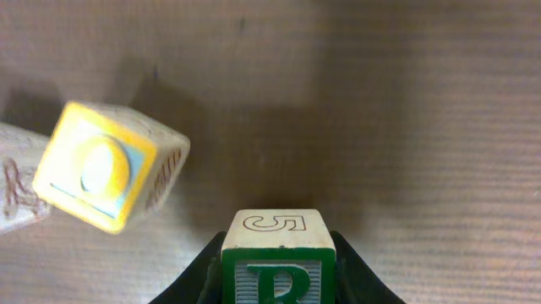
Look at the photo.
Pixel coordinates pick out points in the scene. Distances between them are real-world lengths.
Query: how far point column 416, row 214 from point column 332, row 287
No need to be exact.
Result: I'd say 2 in.
Query: Tell me the distance from the viewpoint to point column 416, row 214. No need to be exact.
Result: Point column 416, row 214 sits about 4 in away.
Query: Point column 364, row 128 vs point column 332, row 287: is the first one farther from the camera?
Result: yes
